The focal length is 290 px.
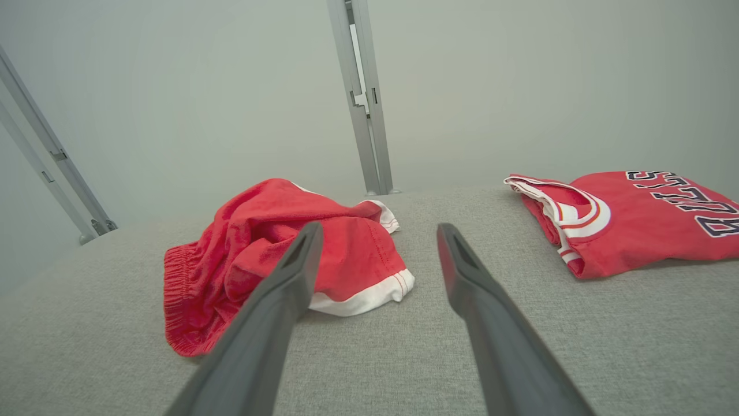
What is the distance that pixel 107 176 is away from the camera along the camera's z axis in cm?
89.6

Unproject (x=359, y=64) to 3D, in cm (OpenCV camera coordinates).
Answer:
(-2.0, -32.0, 63.5)

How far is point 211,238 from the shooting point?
236 millimetres

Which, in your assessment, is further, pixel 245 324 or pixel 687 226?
pixel 687 226

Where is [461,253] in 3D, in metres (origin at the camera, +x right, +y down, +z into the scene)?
(0.030, 0.015, 0.093)

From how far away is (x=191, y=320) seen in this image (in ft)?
0.788

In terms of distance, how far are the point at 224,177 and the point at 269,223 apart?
688mm

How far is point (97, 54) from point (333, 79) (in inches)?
24.89

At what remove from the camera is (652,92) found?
1.877 feet

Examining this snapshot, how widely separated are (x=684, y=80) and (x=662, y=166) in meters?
0.193

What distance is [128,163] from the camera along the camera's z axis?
85.8 cm

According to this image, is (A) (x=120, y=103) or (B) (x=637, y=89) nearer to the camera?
(B) (x=637, y=89)

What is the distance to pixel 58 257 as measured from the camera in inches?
31.86

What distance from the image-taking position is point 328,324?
0.244 meters

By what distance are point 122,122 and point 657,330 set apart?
1137 mm

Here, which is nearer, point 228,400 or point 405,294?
point 228,400

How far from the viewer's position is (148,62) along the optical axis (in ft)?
2.286
